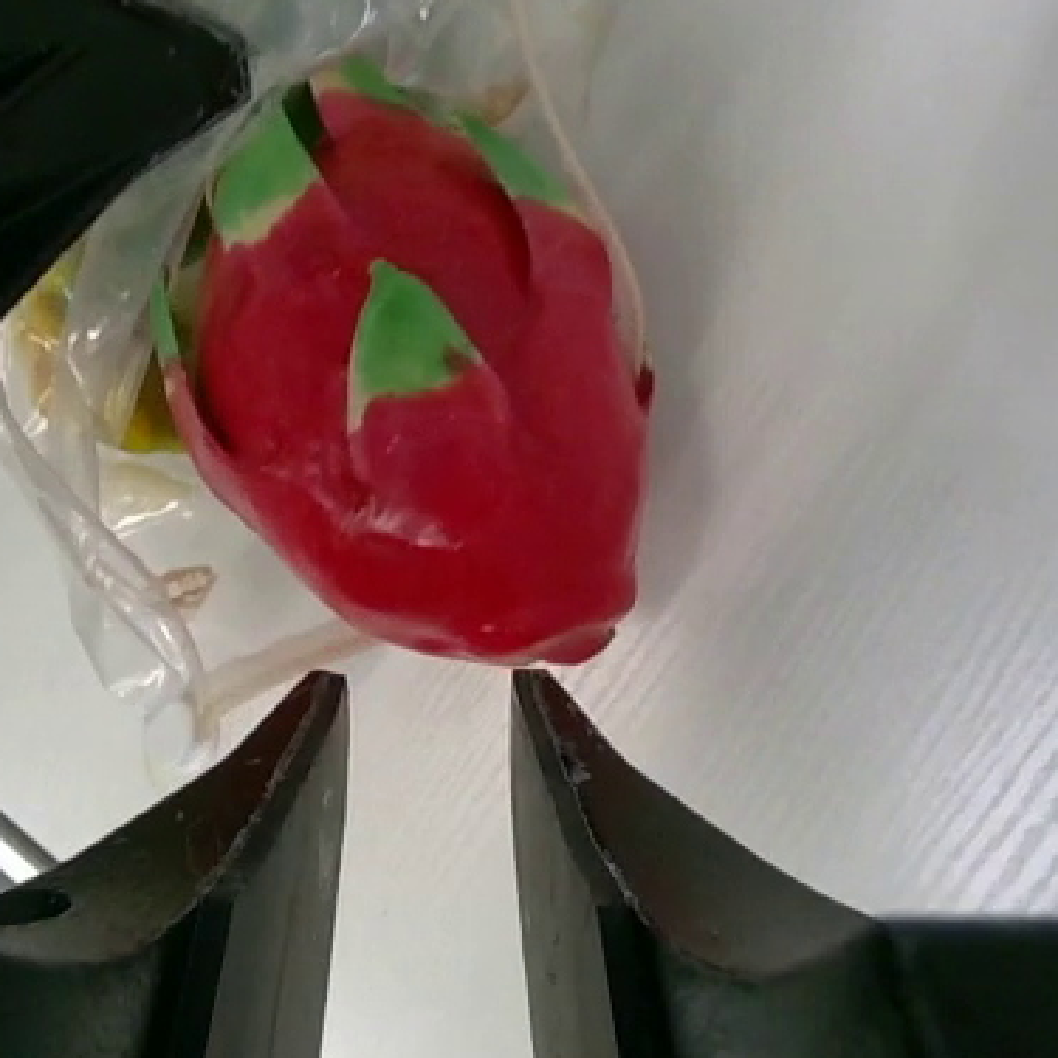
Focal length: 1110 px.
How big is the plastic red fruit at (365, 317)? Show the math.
True size ≈ 10.7 cm
Endpoints: (219, 175), (633, 579)
Size in pixels = sqrt((633 - 219)^2 + (579 - 175)^2) = 578 px
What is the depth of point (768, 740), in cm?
26.5
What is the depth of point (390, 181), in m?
0.191
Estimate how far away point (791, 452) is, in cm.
26.0
